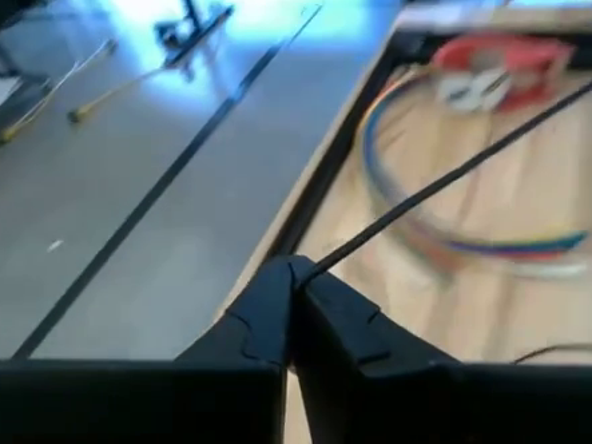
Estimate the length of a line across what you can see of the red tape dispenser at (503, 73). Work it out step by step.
Physical size ≈ 8.9 cm
Edge pixels: (503, 35), (503, 110)
Size in the image = 110 - 35 = 75 px
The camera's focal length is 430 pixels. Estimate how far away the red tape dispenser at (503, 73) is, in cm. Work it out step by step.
Depth = focal length * physical size / size in the image = 430 * 8.9 / 75 = 51.0 cm
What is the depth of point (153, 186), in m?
1.97
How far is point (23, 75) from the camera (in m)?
2.95
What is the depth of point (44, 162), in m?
2.38
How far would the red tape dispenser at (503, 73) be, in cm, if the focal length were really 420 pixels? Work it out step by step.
Depth = focal length * physical size / size in the image = 420 * 8.9 / 75 = 49.8 cm
